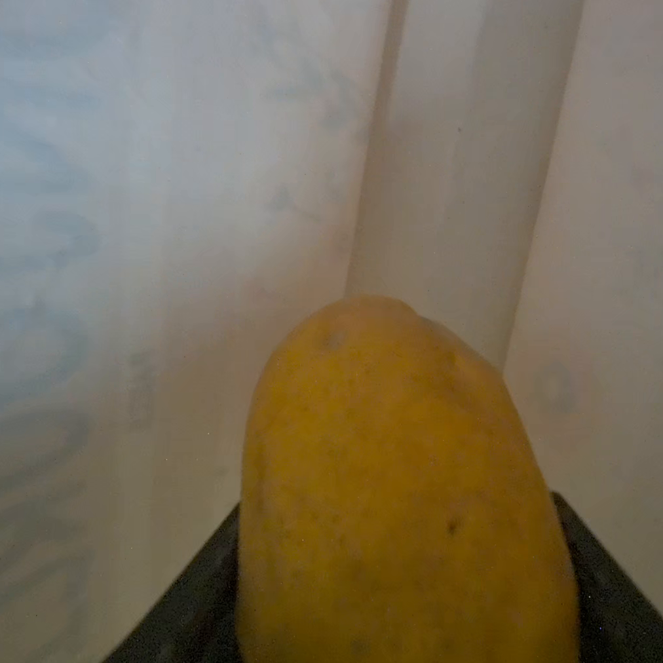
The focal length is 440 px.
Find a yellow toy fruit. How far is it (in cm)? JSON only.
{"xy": [409, 567], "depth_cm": 6.2}
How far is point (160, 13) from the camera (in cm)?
7.1
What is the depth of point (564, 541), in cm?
7.5
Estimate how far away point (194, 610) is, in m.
0.066
